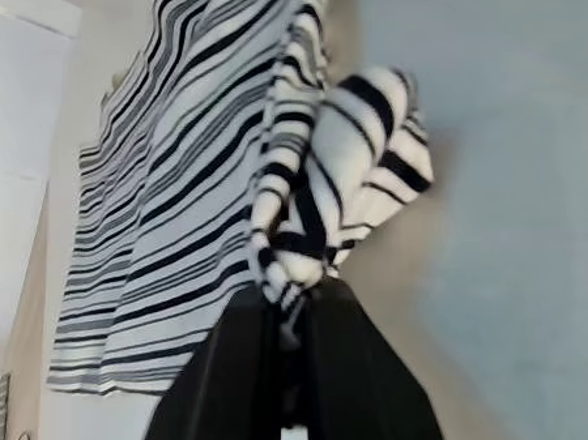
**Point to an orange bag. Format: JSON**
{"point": null}

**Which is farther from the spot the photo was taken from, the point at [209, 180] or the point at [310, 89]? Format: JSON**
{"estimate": "point at [209, 180]"}

